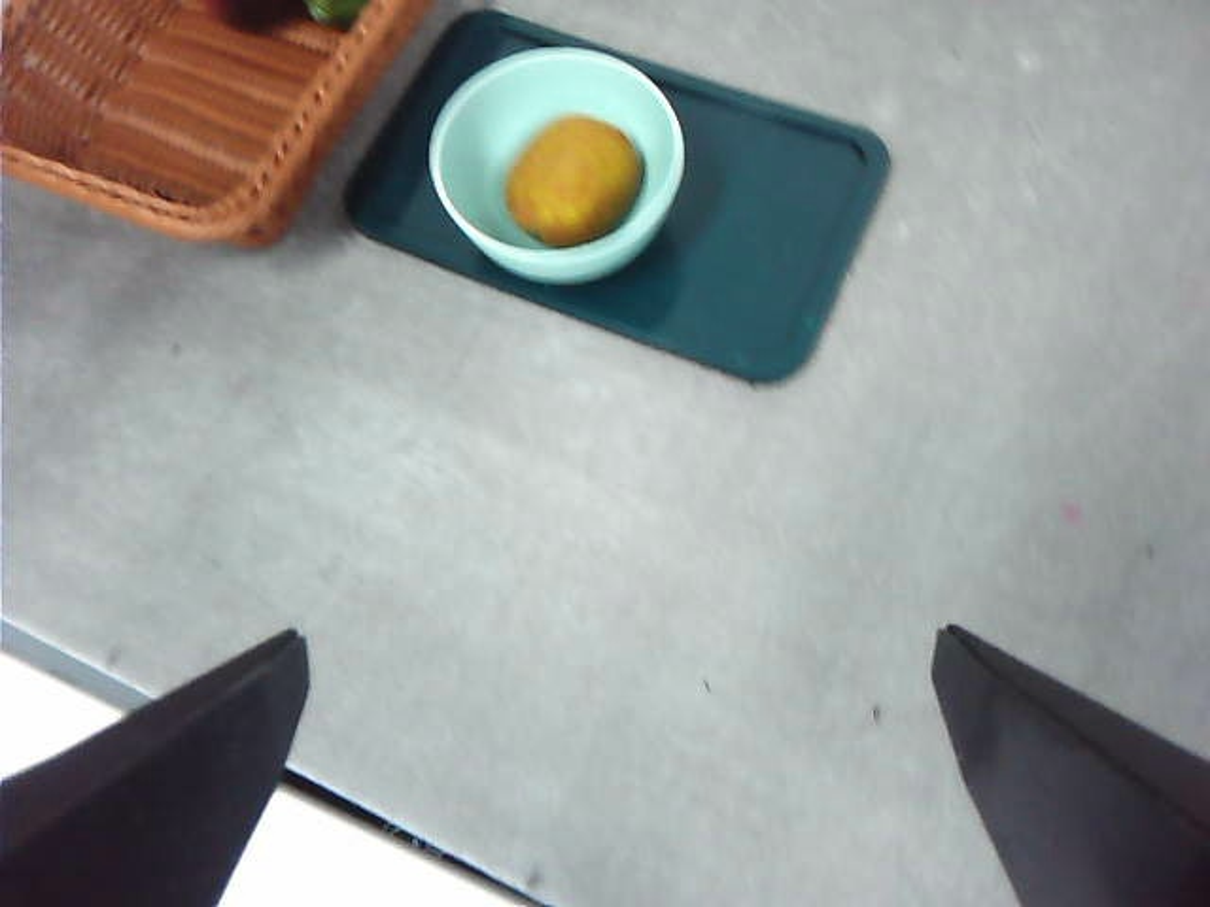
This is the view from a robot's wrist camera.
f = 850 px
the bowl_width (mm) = 122
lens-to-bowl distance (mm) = 429
